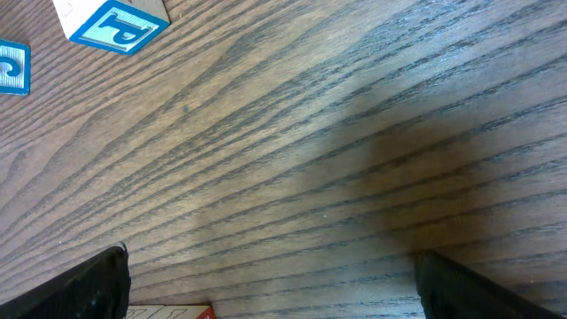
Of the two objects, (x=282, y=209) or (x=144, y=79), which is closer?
(x=282, y=209)

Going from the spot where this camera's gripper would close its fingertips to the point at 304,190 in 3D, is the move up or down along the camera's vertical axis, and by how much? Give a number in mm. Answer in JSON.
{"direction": "up", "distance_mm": 22}

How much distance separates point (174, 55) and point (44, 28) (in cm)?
10.0

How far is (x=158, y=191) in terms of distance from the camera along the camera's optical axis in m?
0.144

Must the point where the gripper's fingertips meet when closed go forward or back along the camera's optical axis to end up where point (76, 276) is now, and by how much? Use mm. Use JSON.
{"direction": "back", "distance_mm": 23}

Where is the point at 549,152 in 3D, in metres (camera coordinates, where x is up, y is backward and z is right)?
(0.002, -0.081, 0.077)

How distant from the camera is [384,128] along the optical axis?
0.098m

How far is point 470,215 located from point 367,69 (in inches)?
2.29

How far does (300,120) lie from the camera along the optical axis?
0.361 feet

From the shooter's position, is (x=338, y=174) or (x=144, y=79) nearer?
(x=338, y=174)

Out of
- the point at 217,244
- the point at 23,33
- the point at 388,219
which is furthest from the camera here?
the point at 23,33

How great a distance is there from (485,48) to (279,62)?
0.067 metres

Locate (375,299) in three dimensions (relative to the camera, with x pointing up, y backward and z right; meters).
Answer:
(-0.053, -0.106, 0.035)

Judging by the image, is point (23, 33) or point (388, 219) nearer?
point (388, 219)

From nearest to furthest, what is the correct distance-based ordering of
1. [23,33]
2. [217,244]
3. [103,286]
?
[103,286], [217,244], [23,33]

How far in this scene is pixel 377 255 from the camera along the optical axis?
104 mm

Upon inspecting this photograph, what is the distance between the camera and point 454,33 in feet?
0.287

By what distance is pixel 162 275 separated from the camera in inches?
5.86

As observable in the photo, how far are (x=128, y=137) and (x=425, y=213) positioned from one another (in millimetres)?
141

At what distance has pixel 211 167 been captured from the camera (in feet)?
0.424

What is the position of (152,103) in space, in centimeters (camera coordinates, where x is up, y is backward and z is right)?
(2.7, -13.9, -6.2)

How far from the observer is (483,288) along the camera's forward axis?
0.223ft

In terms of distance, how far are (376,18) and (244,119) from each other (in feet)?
0.201

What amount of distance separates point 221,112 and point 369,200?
0.230 feet

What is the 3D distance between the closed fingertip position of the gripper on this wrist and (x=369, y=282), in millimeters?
37

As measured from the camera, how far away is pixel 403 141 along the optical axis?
0.096 m

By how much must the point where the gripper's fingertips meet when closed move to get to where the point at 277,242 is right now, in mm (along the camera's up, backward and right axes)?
(0, -25, -1)
